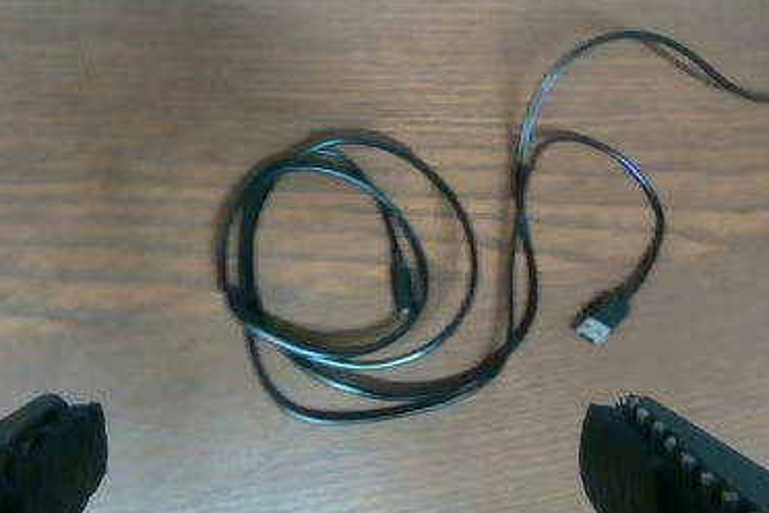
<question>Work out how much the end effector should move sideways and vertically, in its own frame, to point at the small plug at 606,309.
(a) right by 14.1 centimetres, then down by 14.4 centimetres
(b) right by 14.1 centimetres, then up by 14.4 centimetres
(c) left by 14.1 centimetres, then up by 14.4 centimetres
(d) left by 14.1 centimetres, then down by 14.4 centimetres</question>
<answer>(a)</answer>
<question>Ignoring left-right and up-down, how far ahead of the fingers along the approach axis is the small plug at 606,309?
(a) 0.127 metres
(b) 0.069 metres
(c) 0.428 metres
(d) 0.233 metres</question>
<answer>(d)</answer>
